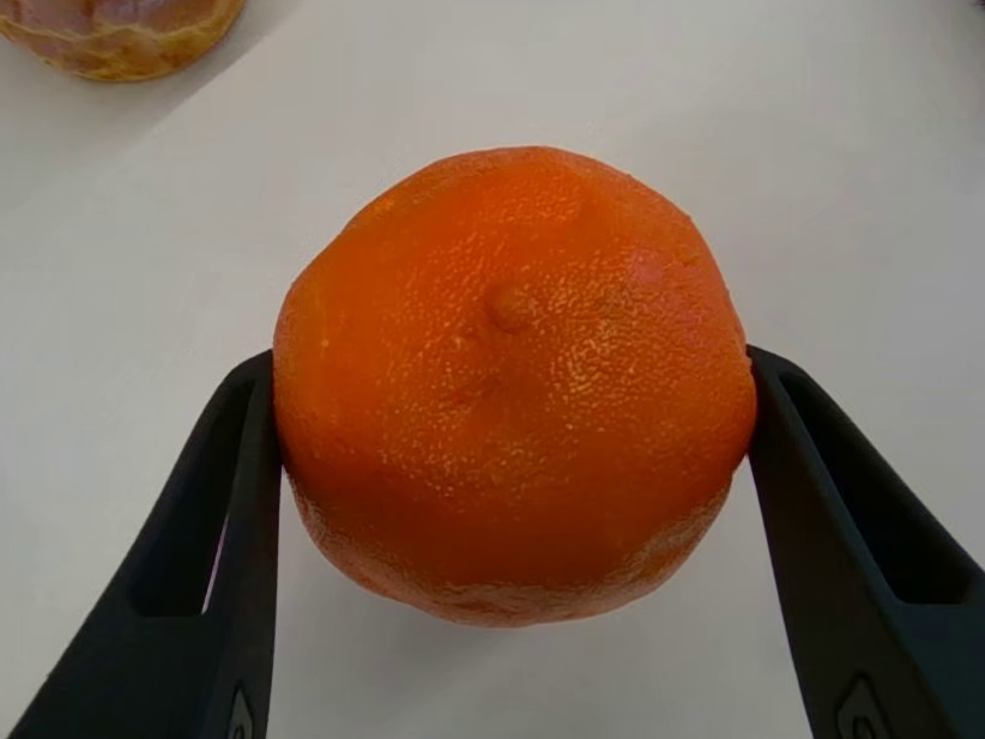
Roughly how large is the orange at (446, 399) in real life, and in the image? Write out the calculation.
Physical size: about 6.3 cm
Endpoints: (278, 431), (744, 344)
Size in the image = sqrt((744 - 278)^2 + (431 - 344)^2) = 474 px
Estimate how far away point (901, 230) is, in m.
0.202
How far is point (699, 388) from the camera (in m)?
0.095
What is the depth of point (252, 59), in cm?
19.3
